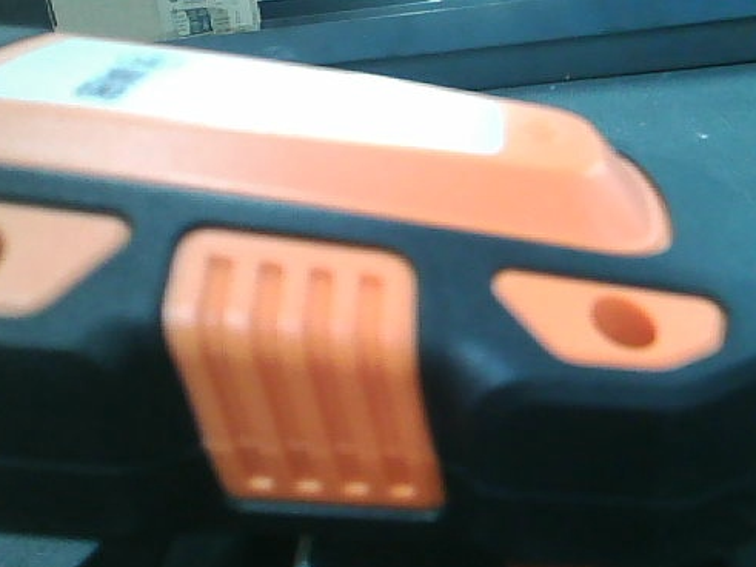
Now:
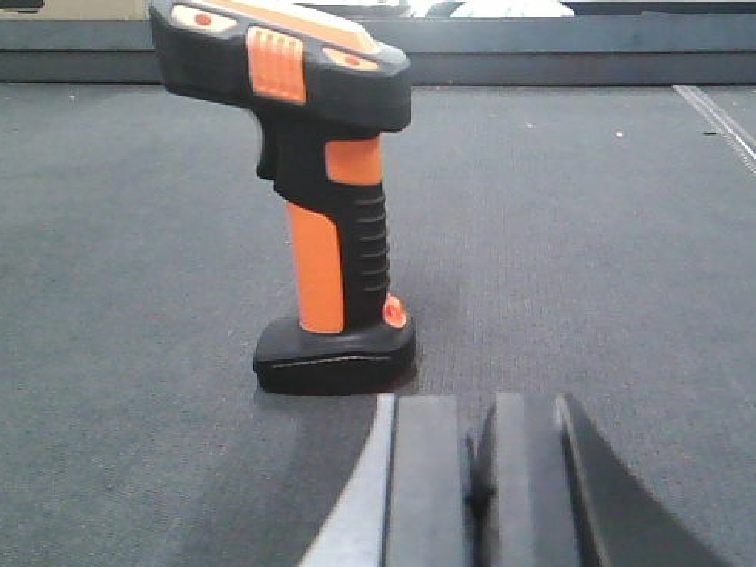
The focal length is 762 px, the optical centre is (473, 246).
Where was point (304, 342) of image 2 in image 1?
out of view
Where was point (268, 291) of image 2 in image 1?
hidden
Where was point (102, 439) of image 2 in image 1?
out of view
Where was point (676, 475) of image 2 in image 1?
out of view
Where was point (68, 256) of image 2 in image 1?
hidden
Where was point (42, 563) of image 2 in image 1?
out of view
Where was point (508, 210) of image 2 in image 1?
hidden
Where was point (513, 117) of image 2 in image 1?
[675, 125]
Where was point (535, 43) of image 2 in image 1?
[683, 13]
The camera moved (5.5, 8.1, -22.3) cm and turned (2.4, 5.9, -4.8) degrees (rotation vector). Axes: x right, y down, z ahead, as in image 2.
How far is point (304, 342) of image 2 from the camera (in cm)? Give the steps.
Match in image 1: out of view, so can't triangulate
Estimated depth: about 36.7 cm
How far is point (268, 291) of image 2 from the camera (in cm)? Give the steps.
Match in image 1: hidden, so can't triangulate
Estimated depth: about 46.9 cm
